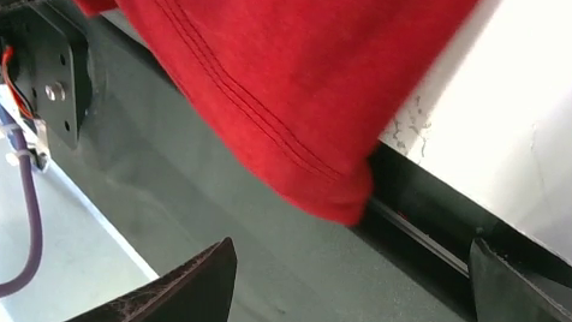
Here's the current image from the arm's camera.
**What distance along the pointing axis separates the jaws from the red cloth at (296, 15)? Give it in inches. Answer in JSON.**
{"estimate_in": 1.6}

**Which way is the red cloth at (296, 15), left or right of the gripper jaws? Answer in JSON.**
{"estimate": "left"}

